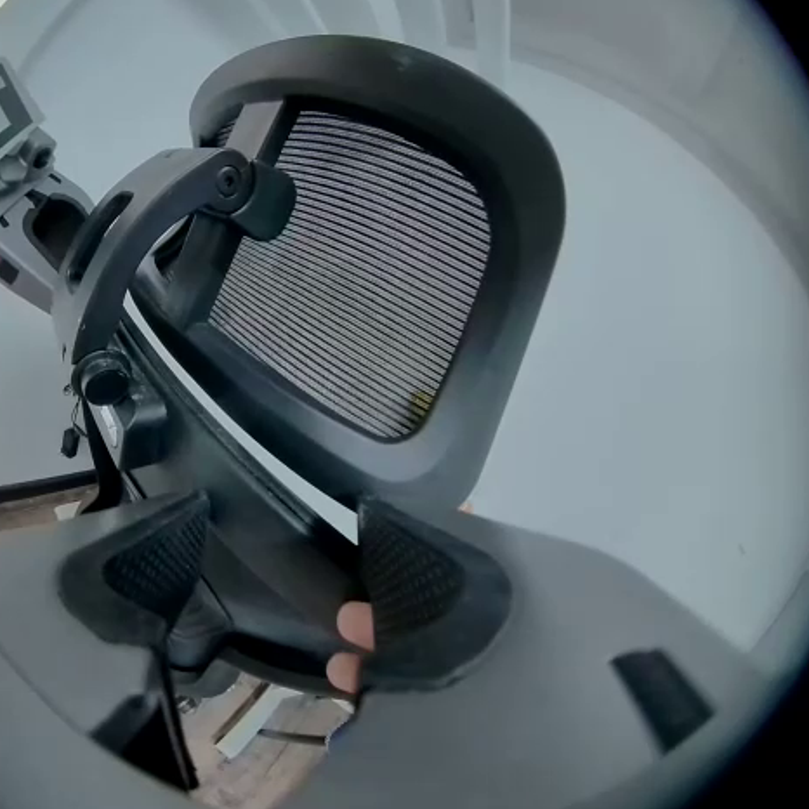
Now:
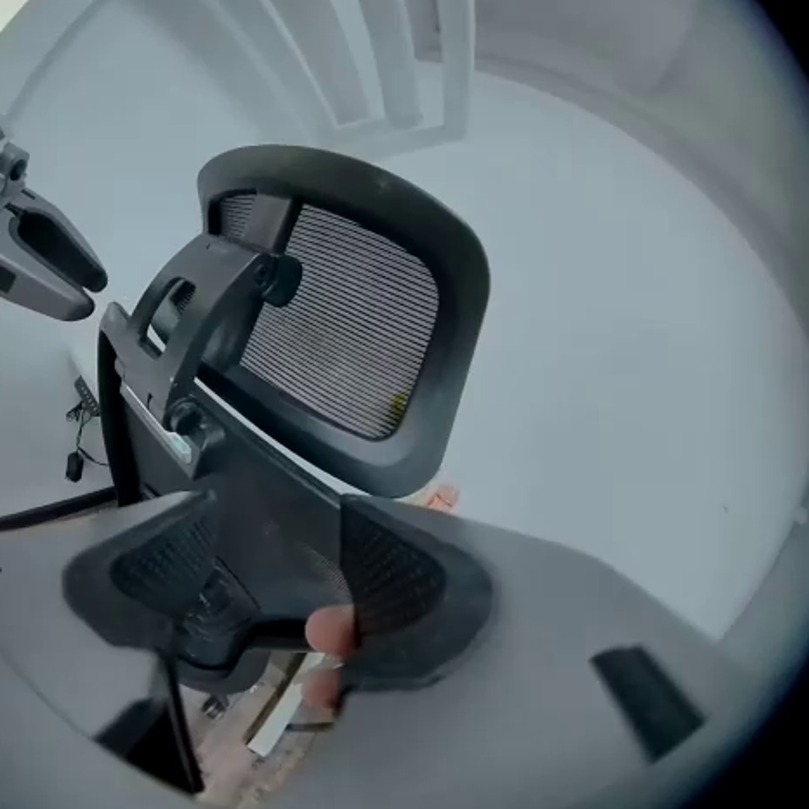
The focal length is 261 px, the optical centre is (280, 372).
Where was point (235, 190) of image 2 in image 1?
[223, 113]
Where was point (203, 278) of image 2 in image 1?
[145, 184]
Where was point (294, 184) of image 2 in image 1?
[287, 80]
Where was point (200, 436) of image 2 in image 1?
[129, 409]
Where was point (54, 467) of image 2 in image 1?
[49, 442]
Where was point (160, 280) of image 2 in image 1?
[105, 199]
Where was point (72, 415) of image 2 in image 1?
[69, 390]
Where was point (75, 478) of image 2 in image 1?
[70, 454]
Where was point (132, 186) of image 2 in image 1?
[144, 154]
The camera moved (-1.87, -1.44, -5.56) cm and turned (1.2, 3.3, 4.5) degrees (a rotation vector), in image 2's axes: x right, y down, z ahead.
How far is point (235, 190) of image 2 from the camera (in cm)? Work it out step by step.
In image 1: (223, 113)
Lens distortion: too large to triangulate
Depth by eye ≈ 16.8 cm
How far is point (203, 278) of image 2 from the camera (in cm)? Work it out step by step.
In image 1: (145, 184)
Lens distortion: too large to triangulate
Depth by eye ≈ 13.5 cm
